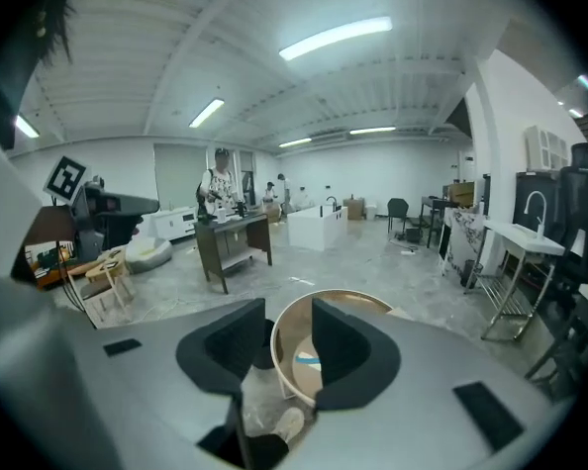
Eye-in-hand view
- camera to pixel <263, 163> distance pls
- approx. 5.10 m
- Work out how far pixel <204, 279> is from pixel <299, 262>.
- approx. 1.26 m
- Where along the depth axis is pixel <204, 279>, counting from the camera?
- approx. 1.65 m
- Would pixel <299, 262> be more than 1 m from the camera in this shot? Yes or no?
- yes
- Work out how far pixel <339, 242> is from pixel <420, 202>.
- approx. 3.31 m
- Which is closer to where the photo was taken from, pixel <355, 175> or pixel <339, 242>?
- pixel <339, 242>
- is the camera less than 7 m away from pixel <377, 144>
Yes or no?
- yes
